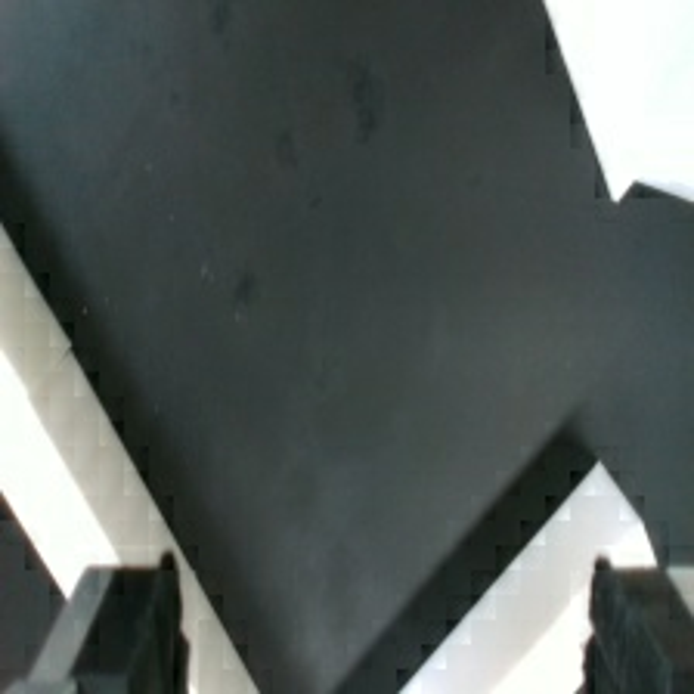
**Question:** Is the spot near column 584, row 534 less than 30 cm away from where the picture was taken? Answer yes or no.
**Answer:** Yes.

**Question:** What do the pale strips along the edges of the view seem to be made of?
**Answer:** They look like smooth plastic or painted material, though it's hard to be certain.

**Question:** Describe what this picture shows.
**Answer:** A close view from a gripper shows a dark, slightly marked flat surface with bright white pieces around it and two dark gripper fingers at the bottom corners.

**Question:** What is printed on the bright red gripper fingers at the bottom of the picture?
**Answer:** The gripper fingers are dark, not bright red, and no printing can be seen on them.

